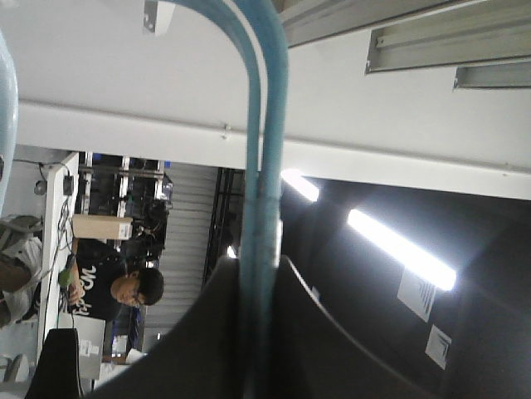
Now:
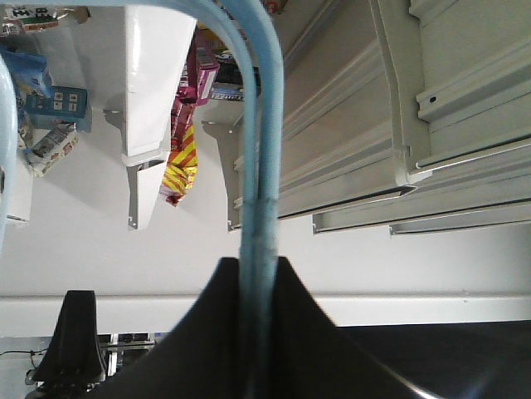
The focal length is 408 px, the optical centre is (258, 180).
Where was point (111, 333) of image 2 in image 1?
[123, 156]
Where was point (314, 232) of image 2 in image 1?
[366, 71]
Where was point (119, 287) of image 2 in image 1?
[132, 107]
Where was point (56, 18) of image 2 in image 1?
out of view
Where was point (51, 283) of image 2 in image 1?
[54, 91]
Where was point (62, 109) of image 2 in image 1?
out of view
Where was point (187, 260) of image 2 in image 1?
[210, 88]
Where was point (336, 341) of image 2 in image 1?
on the gripper
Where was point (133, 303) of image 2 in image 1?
[147, 127]
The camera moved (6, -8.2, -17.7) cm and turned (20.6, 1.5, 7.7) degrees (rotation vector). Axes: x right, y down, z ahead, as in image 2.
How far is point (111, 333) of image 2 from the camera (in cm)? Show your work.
Match in image 1: (123, 156)
Lens distortion: small
Corrected for the turn = (123, 156) rotated by (-20.6, -1.5, -7.7) degrees = (112, 327)
Disparity in y = 327 - 333 = -6 px, too small to triangulate
Depth by eye: about 126.6 cm
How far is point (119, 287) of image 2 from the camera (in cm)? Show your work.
Match in image 1: (132, 107)
Lens distortion: small
Corrected for the turn = (132, 107) rotated by (-20.6, -1.5, -7.7) degrees = (120, 274)
Disparity in y = 274 - 287 = -13 px
Pixels from centre = 274 - 180 = 94 px
Depth = (focal length * move down - pixels from centre * move ahead) / disparity = (408 * (-8.2) - 94 * (-17.7)) / (-13) = (-3345.6 - (-1663.8)) / (-13) = -1681.8 / (-13) = 129.4 cm
